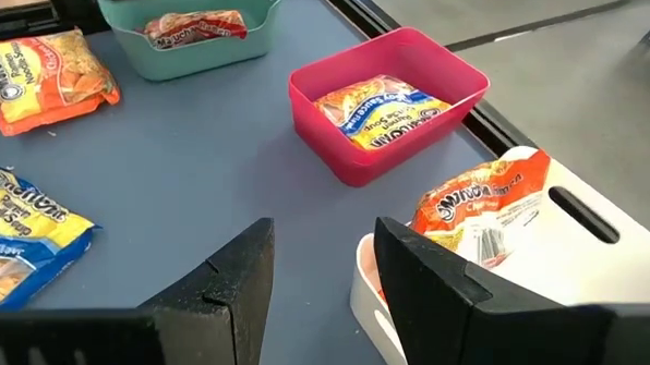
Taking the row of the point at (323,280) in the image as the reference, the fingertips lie above it.
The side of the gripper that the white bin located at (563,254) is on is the right.
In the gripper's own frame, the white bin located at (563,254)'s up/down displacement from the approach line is 11 centimeters down.
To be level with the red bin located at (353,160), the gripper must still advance 21 centimeters.
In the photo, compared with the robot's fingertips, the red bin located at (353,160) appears higher.
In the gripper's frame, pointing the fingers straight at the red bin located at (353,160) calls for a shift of 4 centimeters right and 5 centimeters down.
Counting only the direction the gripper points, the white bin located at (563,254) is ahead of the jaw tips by 16 centimeters.
